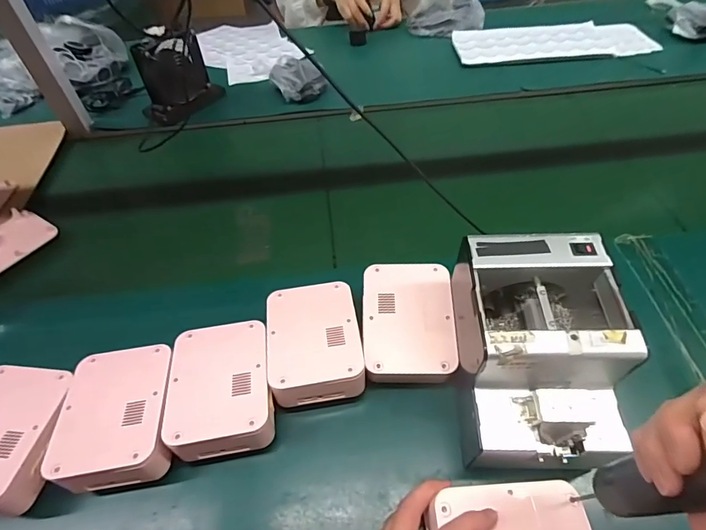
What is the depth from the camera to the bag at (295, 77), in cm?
86.5
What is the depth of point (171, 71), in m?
0.773
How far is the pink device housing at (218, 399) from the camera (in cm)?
44.1
